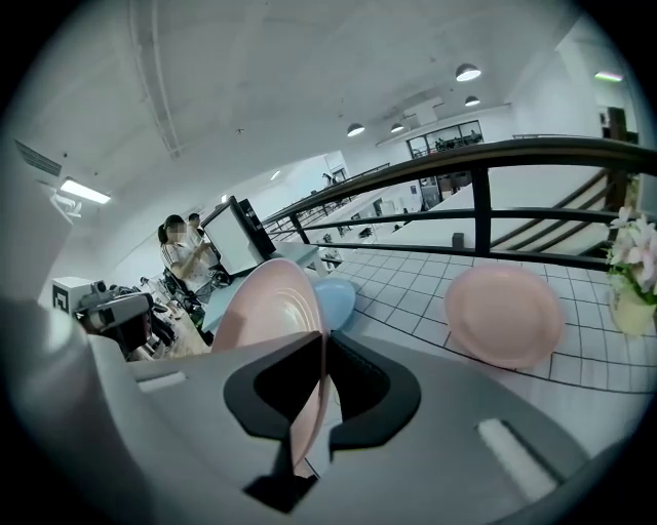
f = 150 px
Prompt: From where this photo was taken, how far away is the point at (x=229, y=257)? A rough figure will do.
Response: About 0.9 m.

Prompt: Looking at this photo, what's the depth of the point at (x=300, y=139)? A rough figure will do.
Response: 3.7 m or so.

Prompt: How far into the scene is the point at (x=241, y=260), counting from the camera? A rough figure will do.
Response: Roughly 0.9 m from the viewpoint.

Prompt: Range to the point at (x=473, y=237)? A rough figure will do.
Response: Approximately 1.5 m.

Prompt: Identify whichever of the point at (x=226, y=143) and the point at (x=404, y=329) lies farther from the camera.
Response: The point at (x=226, y=143), it's more distant.

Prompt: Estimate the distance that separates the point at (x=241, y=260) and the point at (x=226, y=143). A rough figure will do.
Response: Close to 3.6 m.

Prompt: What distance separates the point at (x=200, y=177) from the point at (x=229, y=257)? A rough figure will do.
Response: That's roughly 3.3 m.

